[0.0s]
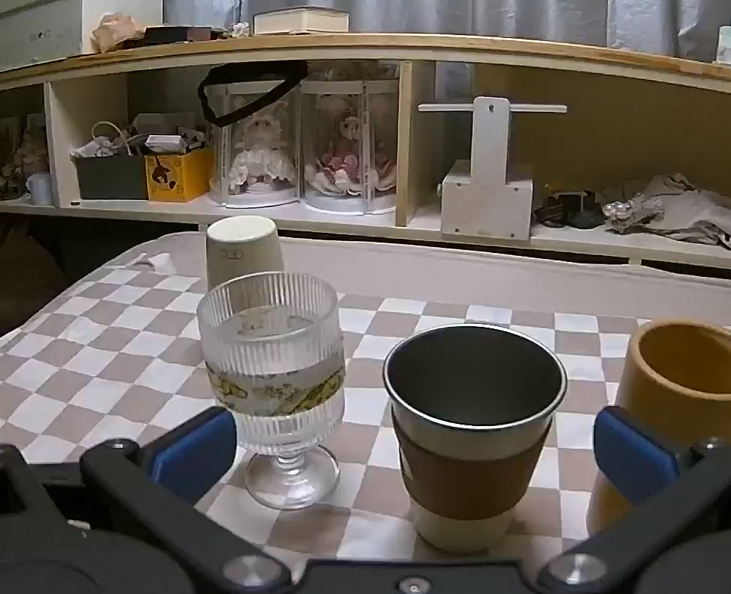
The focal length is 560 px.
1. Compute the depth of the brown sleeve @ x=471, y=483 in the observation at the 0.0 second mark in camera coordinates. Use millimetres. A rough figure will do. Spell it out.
Two hundred thirty-nine millimetres.
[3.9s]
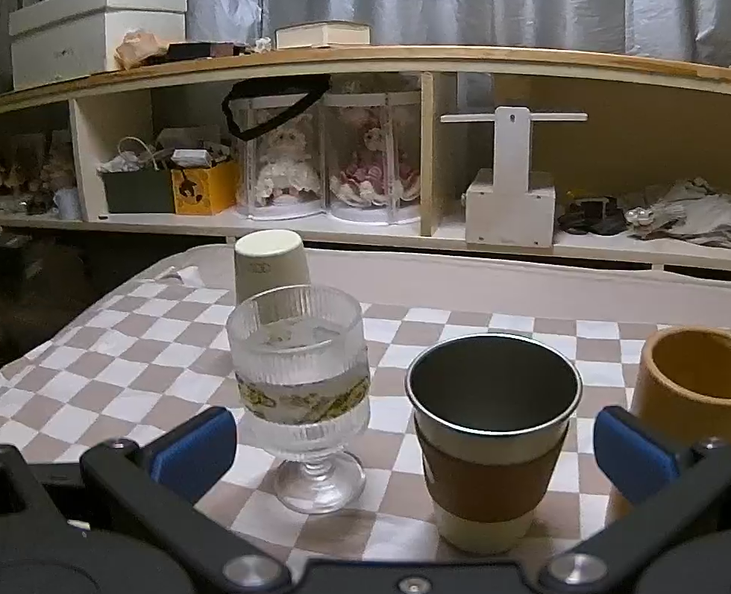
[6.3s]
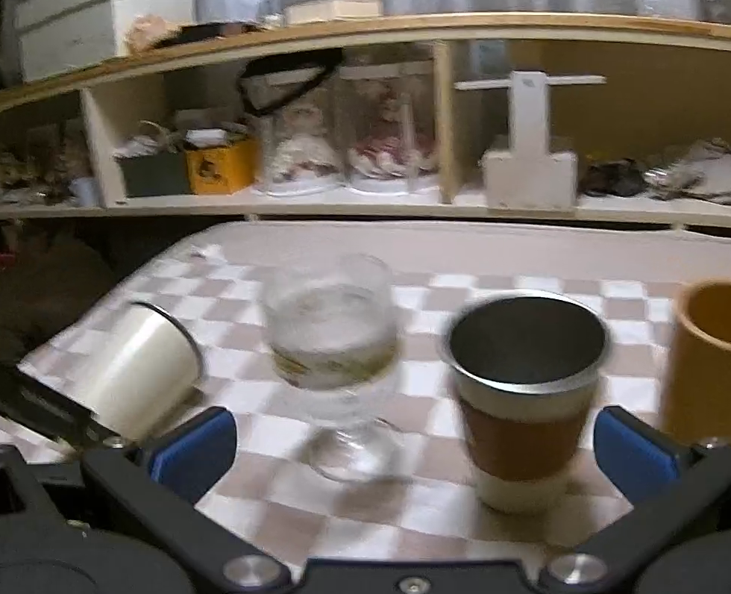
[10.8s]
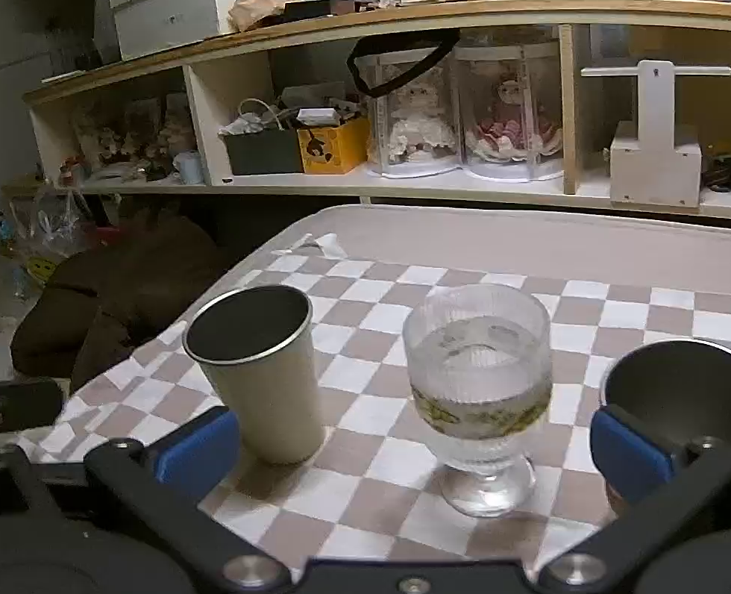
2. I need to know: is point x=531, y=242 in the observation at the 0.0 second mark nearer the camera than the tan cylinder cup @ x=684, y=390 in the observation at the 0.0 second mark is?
No.
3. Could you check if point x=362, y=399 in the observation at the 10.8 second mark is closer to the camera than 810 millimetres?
Yes.
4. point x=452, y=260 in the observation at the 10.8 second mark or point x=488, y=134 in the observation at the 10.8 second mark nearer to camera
Point x=452, y=260 in the observation at the 10.8 second mark.
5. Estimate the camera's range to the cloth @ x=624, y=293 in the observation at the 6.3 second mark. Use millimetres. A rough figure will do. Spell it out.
Four hundred seventy-one millimetres.
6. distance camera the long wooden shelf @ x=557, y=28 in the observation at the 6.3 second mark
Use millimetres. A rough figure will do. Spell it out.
Six hundred sixty millimetres.
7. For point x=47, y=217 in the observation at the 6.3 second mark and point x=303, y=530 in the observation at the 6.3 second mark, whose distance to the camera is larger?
Point x=47, y=217 in the observation at the 6.3 second mark.
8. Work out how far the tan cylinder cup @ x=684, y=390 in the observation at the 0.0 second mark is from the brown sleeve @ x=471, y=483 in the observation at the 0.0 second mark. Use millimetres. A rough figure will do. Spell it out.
One hundred three millimetres.
